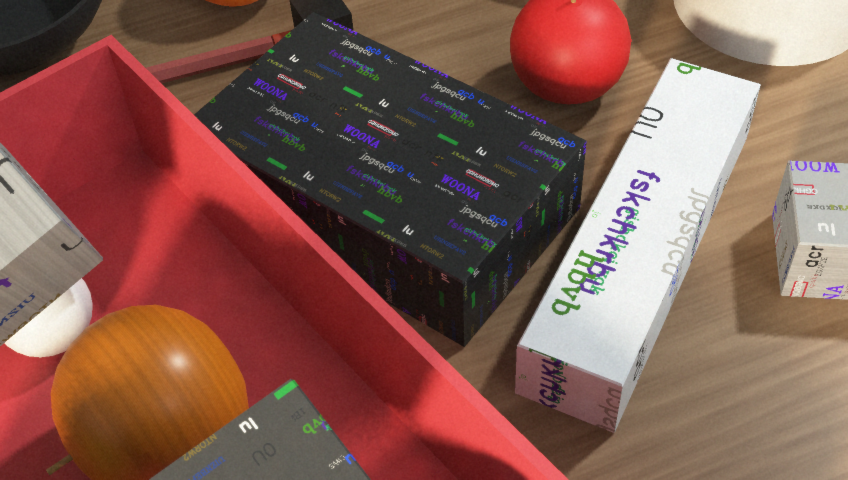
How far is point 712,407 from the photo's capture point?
19.30 inches

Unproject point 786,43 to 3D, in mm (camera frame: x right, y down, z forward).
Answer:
(190, -103, 606)

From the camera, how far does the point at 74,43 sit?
653 mm

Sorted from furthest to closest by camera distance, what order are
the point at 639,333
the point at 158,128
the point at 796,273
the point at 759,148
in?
1. the point at 759,148
2. the point at 158,128
3. the point at 796,273
4. the point at 639,333

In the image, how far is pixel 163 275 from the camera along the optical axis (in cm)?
54.3

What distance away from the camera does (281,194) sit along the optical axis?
52.3 cm

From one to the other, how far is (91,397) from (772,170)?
344 mm

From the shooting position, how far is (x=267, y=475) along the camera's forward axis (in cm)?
32.3

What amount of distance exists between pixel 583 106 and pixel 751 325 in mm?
154

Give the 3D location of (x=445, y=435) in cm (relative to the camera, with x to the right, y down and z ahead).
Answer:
(0.8, 7.7, 45.3)

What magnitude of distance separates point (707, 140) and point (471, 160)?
0.366 feet

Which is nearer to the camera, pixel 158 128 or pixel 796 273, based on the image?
pixel 796 273

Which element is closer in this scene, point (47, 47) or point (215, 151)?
point (215, 151)

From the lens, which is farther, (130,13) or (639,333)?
(130,13)

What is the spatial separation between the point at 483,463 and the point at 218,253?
184mm

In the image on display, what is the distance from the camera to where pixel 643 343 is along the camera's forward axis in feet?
1.544

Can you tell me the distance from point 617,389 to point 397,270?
110 mm

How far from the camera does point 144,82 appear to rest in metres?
0.522

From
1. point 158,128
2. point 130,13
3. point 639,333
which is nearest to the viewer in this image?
point 639,333

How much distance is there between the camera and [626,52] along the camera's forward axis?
58.0 centimetres

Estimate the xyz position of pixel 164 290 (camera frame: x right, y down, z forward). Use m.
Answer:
(-0.121, 0.024, 0.538)

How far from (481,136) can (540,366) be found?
0.115m

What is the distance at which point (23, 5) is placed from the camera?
26.38 inches
